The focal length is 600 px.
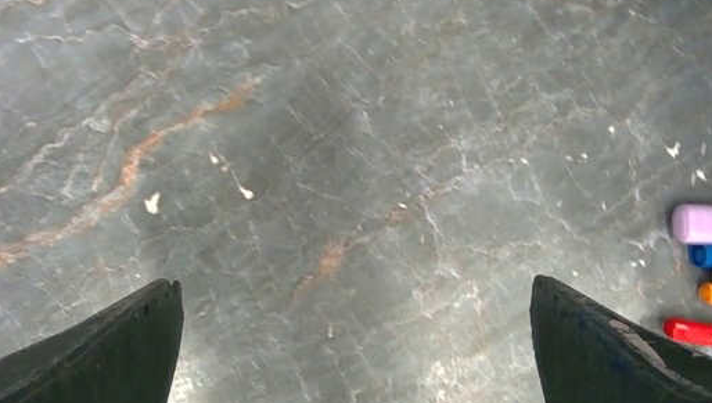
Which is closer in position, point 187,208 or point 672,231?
point 187,208

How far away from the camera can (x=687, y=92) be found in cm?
38.3

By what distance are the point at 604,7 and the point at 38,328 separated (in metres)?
0.37

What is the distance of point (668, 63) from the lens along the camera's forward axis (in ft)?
1.25

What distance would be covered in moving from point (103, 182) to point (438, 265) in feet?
0.60

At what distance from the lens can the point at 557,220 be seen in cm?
35.4

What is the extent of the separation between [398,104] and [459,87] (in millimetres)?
39

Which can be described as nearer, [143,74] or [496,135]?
[143,74]

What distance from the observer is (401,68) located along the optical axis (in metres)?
0.34

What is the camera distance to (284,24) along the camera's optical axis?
0.33 m

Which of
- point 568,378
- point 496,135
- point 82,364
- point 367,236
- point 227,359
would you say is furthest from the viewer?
point 496,135

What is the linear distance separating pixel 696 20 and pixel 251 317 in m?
0.34

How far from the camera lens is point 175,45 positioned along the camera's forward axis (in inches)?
12.39

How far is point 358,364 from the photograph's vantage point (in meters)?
0.32

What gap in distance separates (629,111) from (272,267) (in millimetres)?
240

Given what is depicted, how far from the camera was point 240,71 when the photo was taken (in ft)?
1.05

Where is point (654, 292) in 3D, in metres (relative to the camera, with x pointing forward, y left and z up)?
(0.364, -0.183, -0.056)

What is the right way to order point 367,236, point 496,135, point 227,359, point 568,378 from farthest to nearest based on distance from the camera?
1. point 496,135
2. point 367,236
3. point 227,359
4. point 568,378

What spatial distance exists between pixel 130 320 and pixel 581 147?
310mm

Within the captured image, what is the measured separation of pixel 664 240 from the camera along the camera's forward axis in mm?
369

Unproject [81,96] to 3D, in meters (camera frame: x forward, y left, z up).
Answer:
(0.302, 0.138, 0.053)

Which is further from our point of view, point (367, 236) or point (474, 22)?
point (474, 22)

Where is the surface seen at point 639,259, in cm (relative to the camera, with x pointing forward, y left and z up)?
(36.3, -17.3, -3.6)
